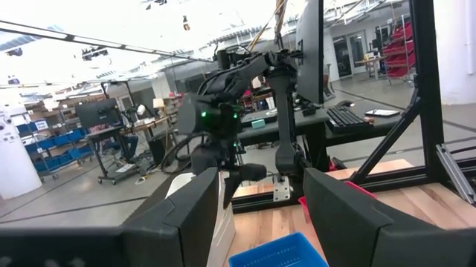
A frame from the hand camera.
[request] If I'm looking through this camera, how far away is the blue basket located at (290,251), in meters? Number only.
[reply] 0.472
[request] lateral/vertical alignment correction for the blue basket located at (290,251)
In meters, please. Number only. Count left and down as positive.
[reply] [-0.088, 0.321]
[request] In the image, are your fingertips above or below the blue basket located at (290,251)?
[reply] above
